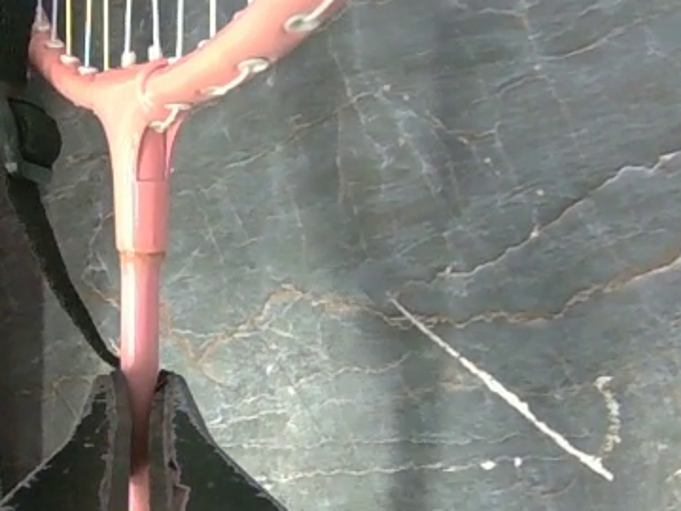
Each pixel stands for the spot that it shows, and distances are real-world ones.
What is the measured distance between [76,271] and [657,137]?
0.165m

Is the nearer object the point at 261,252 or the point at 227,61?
the point at 227,61

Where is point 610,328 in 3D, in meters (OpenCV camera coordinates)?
(0.063, 0.018, 0.216)

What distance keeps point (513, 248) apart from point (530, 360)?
0.093ft

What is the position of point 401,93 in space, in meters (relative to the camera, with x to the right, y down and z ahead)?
(0.015, -0.043, 0.228)

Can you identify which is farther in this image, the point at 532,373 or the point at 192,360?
the point at 192,360

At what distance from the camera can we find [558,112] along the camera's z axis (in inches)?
8.60

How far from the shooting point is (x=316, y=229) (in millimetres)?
234

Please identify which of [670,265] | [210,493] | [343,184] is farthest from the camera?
[343,184]

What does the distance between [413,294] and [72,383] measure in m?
0.113

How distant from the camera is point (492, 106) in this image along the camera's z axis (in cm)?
22.2

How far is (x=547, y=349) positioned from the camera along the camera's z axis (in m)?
0.219

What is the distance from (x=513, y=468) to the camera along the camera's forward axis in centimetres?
22.1

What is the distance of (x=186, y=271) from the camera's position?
245 mm

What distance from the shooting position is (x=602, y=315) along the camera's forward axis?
21.6cm

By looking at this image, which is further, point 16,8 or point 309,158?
point 309,158

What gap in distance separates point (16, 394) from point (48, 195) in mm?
69

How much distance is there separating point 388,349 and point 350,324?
0.012 metres

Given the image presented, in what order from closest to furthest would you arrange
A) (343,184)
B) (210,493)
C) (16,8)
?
(210,493), (16,8), (343,184)

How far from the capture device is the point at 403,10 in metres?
0.228

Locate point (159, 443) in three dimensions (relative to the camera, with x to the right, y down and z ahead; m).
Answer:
(-0.024, 0.026, 0.108)

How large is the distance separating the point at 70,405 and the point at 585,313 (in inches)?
6.11

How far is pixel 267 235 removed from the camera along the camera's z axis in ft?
0.781
